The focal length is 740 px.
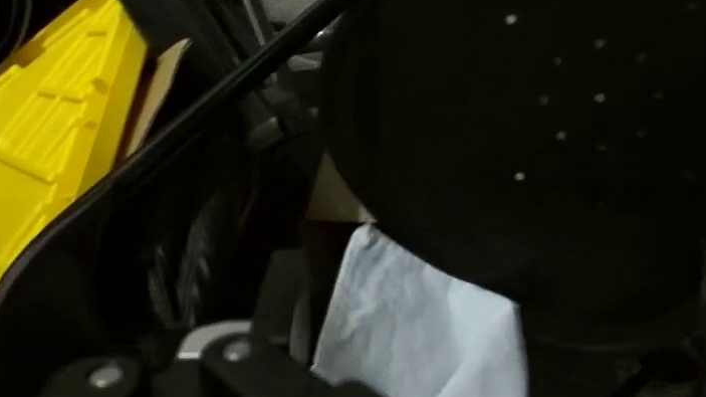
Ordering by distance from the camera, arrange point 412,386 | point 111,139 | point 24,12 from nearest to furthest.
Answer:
point 412,386 → point 111,139 → point 24,12

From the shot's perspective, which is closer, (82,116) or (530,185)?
(530,185)

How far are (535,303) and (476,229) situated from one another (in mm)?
84

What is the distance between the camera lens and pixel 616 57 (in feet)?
1.802

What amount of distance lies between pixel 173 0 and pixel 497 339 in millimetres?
473

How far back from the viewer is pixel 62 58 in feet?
2.931

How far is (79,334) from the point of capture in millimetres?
411

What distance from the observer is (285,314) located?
129mm

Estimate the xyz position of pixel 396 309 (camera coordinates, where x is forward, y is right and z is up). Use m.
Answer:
(0.589, 0.035, -0.088)

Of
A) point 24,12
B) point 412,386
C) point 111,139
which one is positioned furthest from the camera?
point 24,12

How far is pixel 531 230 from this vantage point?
618 mm

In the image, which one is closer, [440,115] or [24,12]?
[440,115]

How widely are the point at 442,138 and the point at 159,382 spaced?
51.4 cm

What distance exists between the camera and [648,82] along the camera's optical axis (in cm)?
54.8

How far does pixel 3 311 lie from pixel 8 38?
784 mm

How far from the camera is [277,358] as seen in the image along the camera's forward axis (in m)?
0.114

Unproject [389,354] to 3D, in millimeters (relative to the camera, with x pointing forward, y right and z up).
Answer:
(561, 28, -118)

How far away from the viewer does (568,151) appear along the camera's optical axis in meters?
0.584

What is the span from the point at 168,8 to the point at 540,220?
0.438 m

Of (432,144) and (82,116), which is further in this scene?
(82,116)

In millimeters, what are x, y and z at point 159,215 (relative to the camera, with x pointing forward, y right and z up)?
(768, -200, -17)

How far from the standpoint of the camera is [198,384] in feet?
0.374

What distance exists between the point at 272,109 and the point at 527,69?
348 millimetres
